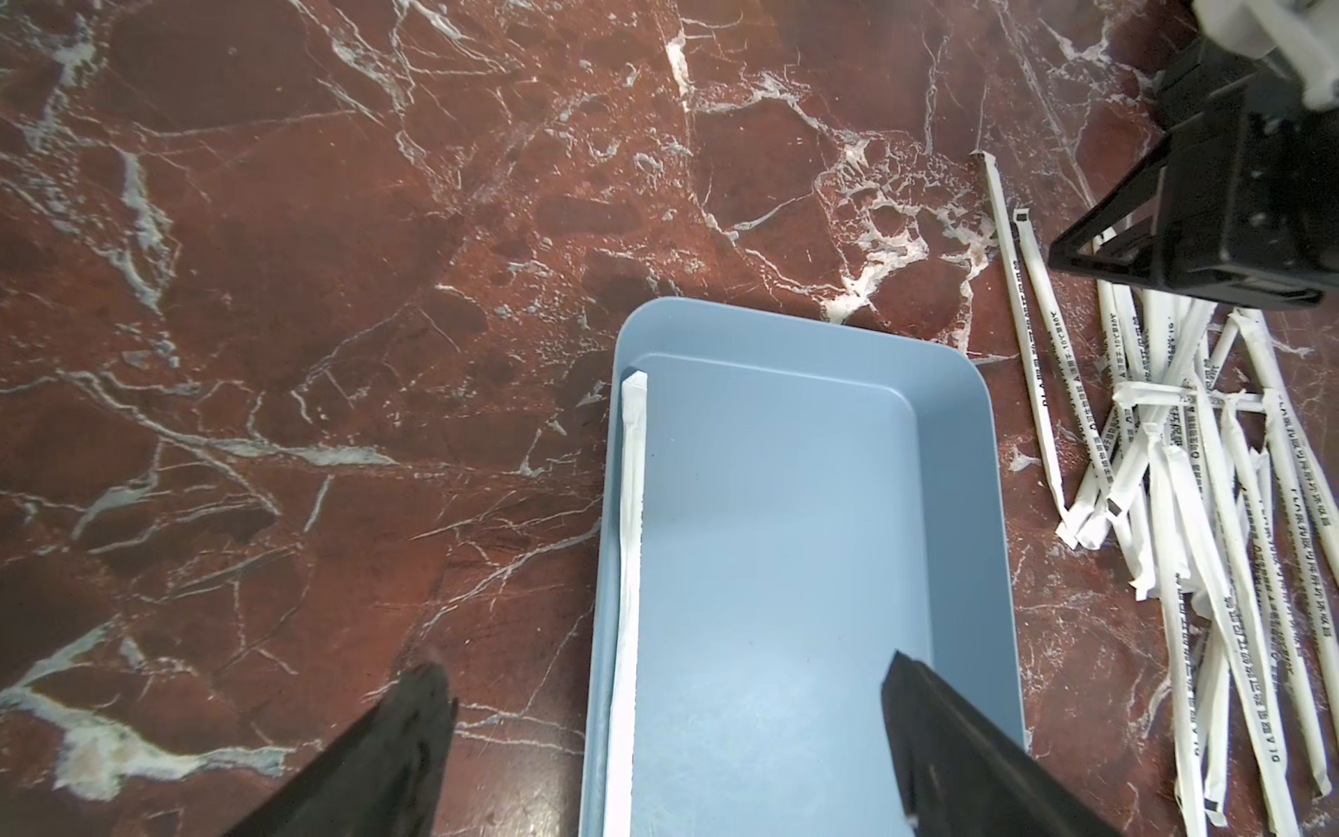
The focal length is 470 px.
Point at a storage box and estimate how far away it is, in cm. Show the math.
Location: (782, 508)
Endpoints: (599, 565), (1011, 594)
Apparent span = sqrt((1011 - 599)**2 + (594 - 565)**2) = 413 px
Actual span ~ 18.6 cm
Distance from the camera = focal length * actual span / apparent span = 470 * 18.6 / 413 = 21.2 cm
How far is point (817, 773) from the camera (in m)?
0.208
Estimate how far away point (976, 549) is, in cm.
22.5
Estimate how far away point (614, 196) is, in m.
0.244
